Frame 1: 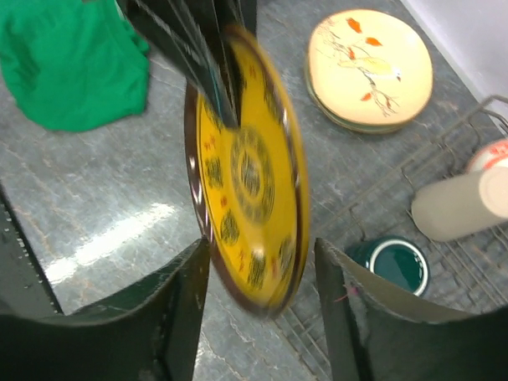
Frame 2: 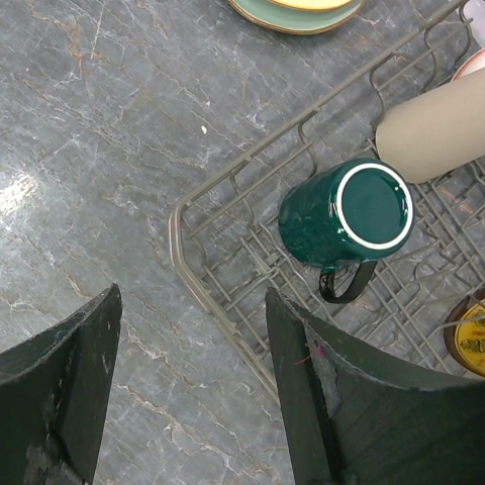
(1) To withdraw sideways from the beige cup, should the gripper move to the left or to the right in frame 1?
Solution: Left.
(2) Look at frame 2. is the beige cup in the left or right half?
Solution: Right.
